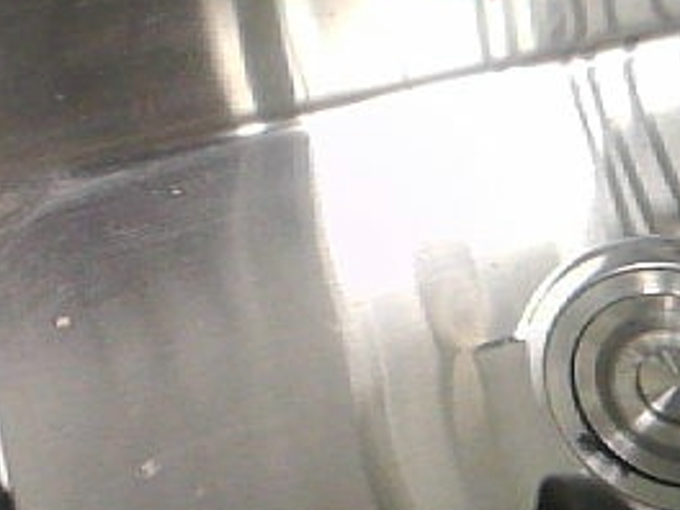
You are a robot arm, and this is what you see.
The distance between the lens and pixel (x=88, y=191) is 53.1 centimetres.
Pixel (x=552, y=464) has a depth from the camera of 50.7 centimetres.
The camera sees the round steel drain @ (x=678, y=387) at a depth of 53.3 centimetres.
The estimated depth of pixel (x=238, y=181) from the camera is 54.4 centimetres.
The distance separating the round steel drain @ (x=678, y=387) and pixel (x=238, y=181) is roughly 20.2 centimetres.
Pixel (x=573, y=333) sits 53.6 centimetres from the camera.
